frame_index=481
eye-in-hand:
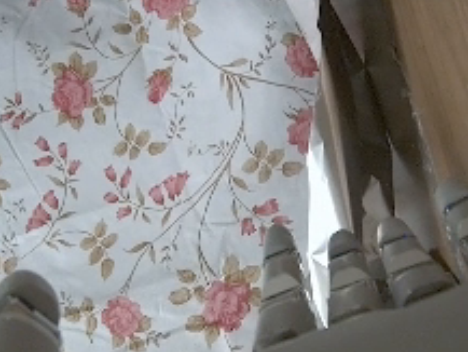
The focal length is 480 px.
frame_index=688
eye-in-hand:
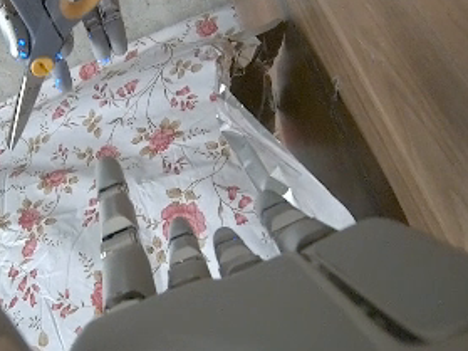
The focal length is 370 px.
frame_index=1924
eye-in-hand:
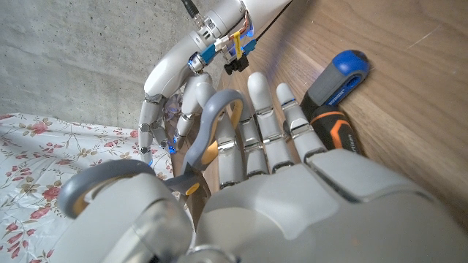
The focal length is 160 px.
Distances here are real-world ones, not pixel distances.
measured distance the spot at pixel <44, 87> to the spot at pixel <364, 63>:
127.0 centimetres
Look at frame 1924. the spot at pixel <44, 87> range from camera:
82.3 centimetres
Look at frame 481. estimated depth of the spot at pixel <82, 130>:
65.8 centimetres
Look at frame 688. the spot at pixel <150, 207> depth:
69.4 centimetres
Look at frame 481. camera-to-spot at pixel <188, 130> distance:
62.0 centimetres
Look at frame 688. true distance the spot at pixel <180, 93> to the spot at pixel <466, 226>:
65.1 centimetres
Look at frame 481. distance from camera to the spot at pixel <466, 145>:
19.5 centimetres
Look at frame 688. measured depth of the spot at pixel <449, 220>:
26.3 centimetres
